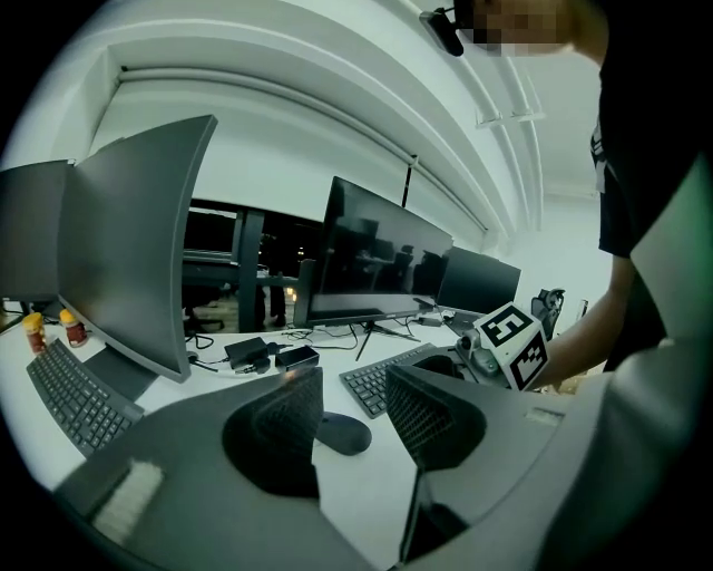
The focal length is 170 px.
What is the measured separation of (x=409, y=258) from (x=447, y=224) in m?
1.181

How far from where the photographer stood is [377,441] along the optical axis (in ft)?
0.771

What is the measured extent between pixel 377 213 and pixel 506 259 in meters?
3.309

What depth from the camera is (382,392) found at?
34.8 centimetres

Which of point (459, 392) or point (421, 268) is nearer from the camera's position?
point (459, 392)

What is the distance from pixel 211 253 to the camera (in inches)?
24.13

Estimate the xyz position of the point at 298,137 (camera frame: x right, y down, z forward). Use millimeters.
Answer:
(-267, -676, 601)

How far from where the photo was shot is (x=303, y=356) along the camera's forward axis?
0.342m

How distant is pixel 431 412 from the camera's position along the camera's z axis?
0.053 meters

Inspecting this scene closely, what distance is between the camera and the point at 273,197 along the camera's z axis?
0.635 meters

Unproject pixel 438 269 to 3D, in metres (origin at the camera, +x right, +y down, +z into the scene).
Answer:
(0.359, -0.070, 0.692)

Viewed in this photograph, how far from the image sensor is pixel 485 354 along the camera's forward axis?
16.3 cm

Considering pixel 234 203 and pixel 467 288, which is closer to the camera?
pixel 234 203

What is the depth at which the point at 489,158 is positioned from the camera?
1.003 meters

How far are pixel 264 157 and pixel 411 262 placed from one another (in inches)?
29.30

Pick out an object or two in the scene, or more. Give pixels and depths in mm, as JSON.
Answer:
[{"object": "mouse", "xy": [340, 432], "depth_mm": 222}, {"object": "keyboard", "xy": [379, 379], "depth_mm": 384}]

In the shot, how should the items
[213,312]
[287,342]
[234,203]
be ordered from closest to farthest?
[287,342]
[234,203]
[213,312]

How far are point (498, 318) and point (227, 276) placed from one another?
913 mm
